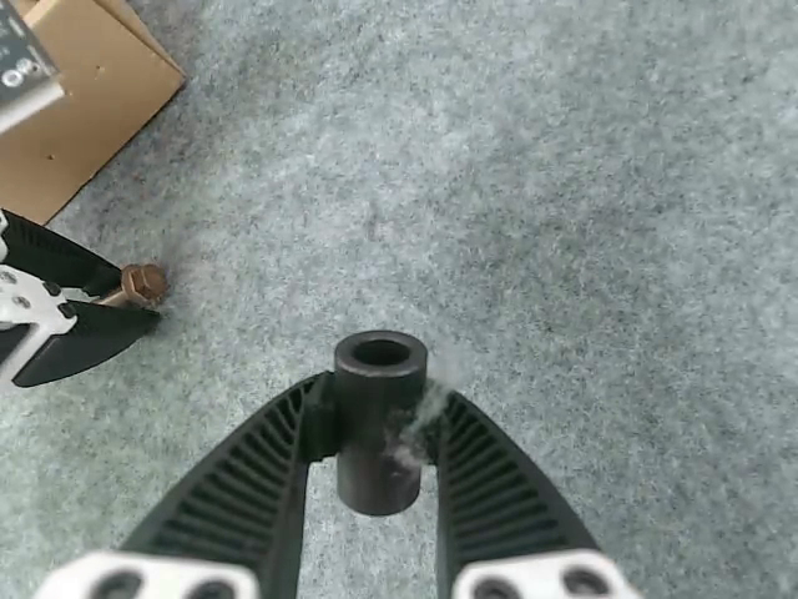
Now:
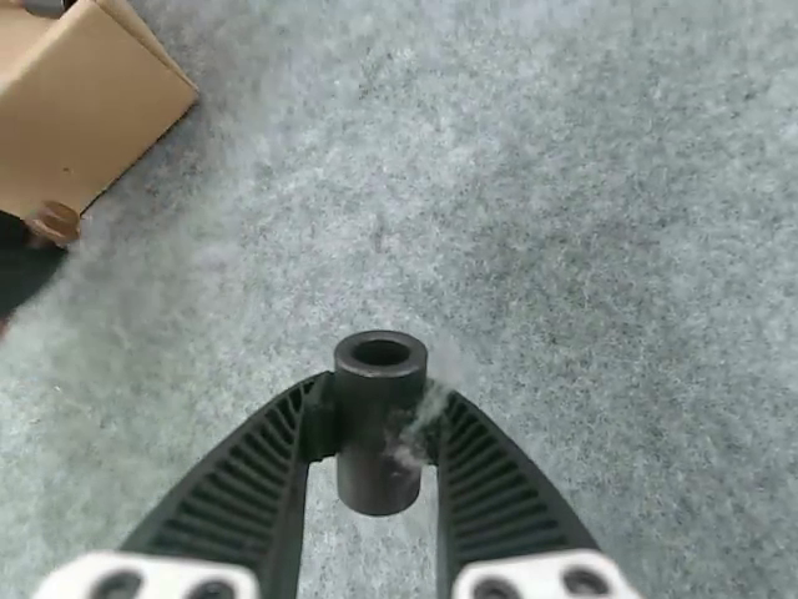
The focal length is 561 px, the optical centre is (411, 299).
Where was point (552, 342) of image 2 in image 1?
[548, 330]
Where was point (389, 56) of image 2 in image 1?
[380, 38]
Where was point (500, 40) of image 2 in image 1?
[494, 21]
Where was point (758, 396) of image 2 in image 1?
[753, 383]
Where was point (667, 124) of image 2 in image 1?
[664, 107]
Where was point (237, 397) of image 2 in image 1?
[232, 387]
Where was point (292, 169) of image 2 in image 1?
[282, 155]
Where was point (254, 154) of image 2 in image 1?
[243, 139]
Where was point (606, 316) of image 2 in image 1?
[602, 304]
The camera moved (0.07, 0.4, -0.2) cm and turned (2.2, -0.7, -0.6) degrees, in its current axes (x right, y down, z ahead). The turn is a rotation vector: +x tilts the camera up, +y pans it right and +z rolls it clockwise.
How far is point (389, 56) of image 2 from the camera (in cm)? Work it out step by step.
Match in image 1: (380, 38)
Lens distortion: small
With the camera's turn undone = (380, 38) rotated by (-2.2, 0.7, 0.6) degrees = (390, 64)
Shift in y = 64 − 56 = 8 px, too small to triangulate
Depth ≈ 24.9 cm
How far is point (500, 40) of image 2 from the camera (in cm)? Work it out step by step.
Match in image 1: (494, 21)
Lens distortion: small
With the camera's turn undone = (494, 21) rotated by (-2.2, 0.7, 0.6) degrees = (502, 48)
Shift in y = 48 − 40 = 8 px, too small to triangulate
Depth ≈ 23.5 cm
